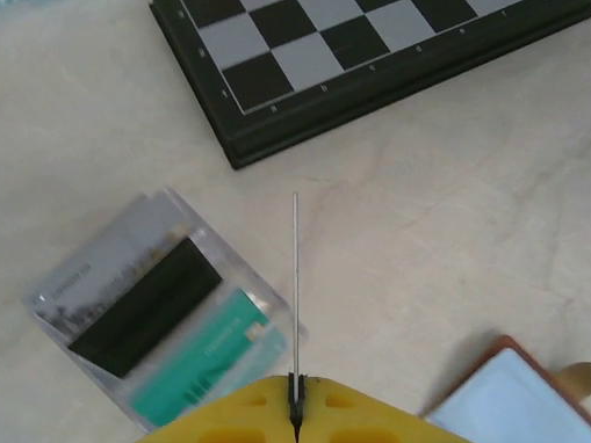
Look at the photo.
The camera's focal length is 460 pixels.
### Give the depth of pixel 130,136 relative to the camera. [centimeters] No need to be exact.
35 cm

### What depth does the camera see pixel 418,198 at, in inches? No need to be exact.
13 in

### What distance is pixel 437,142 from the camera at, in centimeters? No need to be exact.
36 cm

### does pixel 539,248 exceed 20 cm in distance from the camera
yes

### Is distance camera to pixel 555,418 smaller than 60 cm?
yes

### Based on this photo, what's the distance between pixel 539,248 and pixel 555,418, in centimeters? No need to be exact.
12 cm

